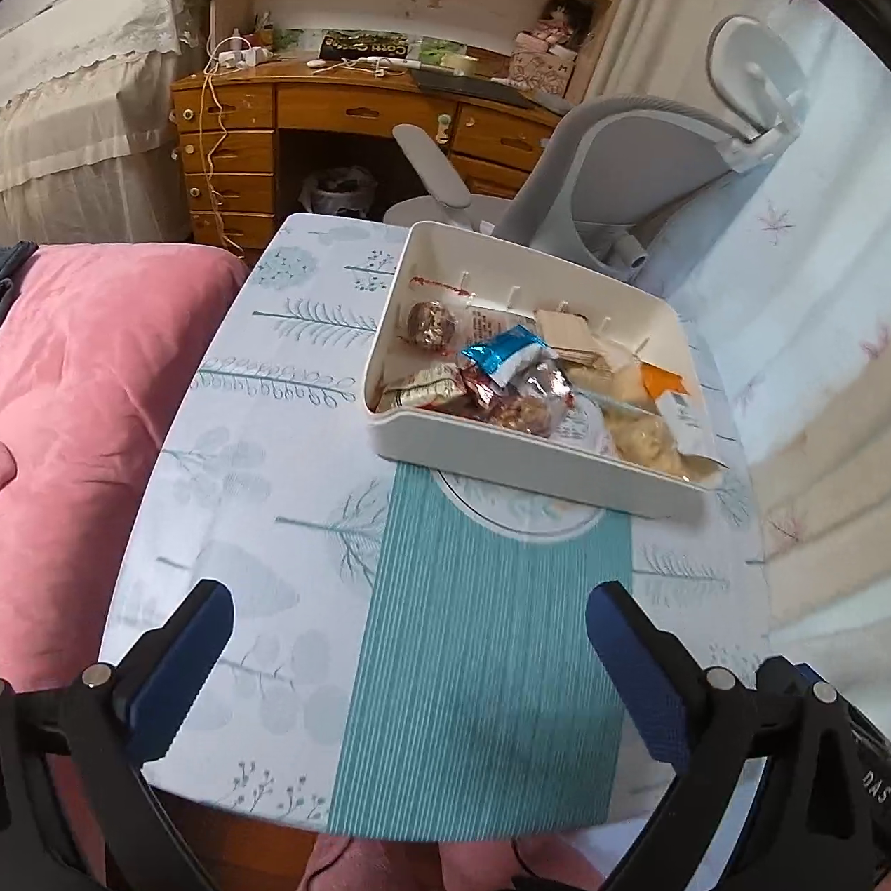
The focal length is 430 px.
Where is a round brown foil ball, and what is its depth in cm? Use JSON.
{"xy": [432, 325], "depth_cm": 40.5}
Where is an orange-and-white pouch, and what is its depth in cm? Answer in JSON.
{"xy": [664, 384], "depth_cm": 36.6}
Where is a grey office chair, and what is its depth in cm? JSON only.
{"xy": [631, 177], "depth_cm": 51.2}
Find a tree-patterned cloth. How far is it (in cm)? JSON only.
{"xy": [282, 437], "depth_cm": 35.3}
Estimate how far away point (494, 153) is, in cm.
93.5
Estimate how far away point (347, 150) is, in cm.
133.8
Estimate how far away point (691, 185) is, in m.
0.564
